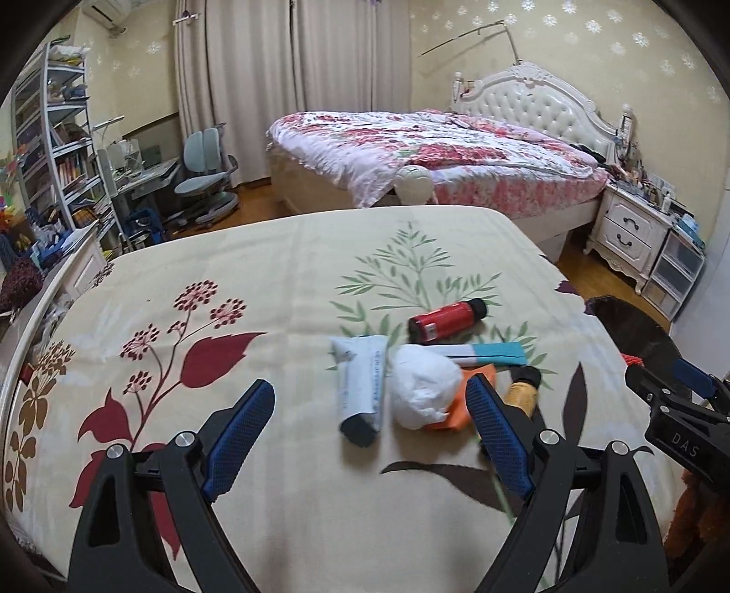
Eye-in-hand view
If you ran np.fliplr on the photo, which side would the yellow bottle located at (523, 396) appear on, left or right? Left.
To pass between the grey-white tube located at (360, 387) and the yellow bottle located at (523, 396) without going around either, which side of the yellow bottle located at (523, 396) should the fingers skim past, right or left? Left.
